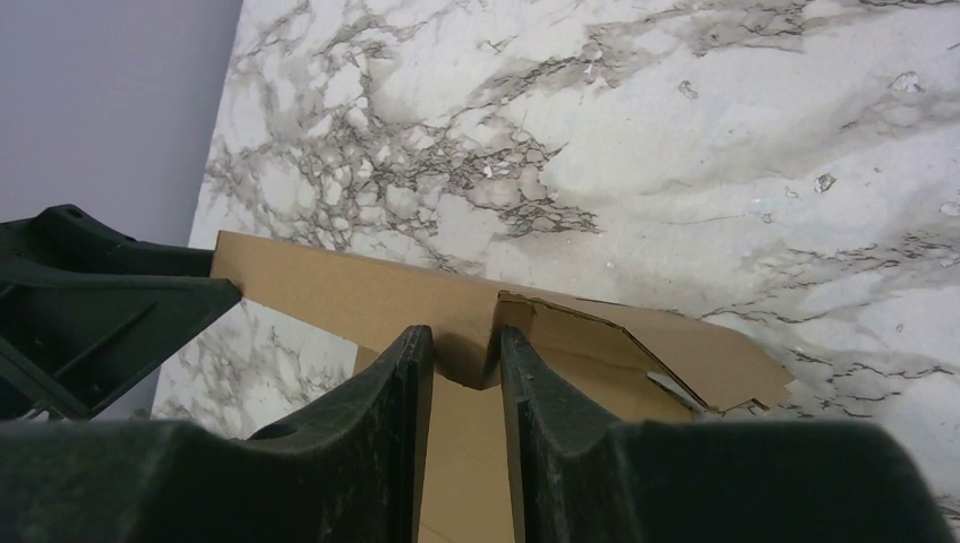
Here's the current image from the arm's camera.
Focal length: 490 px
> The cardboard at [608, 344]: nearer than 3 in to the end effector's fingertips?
no
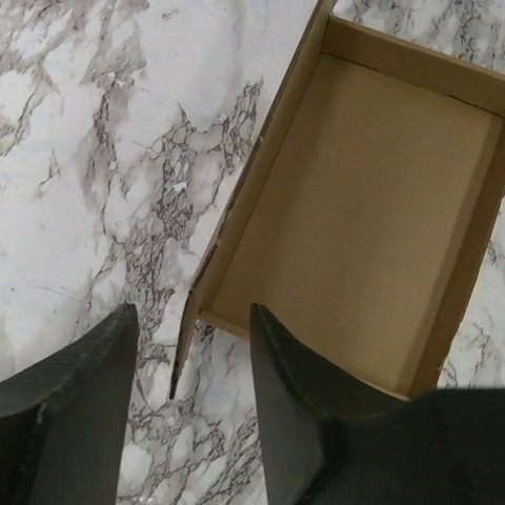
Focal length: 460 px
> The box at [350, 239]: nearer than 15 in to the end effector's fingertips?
yes
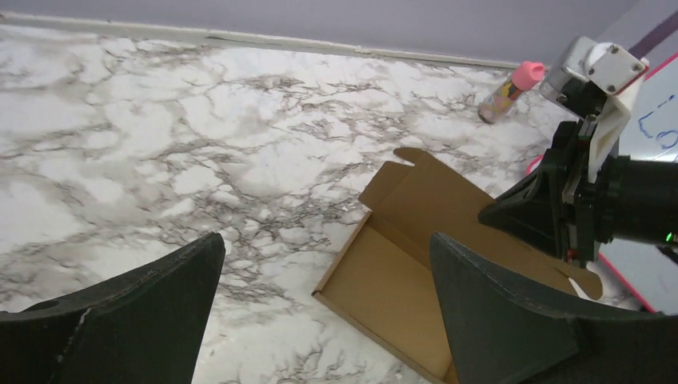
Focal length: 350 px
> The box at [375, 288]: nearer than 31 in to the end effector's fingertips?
yes
